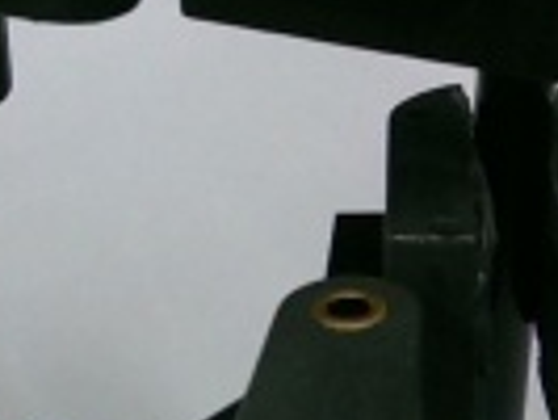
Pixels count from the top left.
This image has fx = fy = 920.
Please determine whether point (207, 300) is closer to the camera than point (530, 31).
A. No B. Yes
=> A. No
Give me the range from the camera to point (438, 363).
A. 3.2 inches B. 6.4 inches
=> A. 3.2 inches
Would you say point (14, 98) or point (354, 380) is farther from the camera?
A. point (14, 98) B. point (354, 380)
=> A. point (14, 98)
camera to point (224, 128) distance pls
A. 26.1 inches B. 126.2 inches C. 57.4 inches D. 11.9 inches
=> D. 11.9 inches
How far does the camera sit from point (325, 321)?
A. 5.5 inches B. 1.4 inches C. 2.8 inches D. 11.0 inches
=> C. 2.8 inches
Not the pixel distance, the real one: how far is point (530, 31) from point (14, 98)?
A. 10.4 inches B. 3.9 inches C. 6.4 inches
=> A. 10.4 inches
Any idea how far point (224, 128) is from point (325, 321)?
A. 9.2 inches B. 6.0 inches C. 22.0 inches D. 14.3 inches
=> A. 9.2 inches
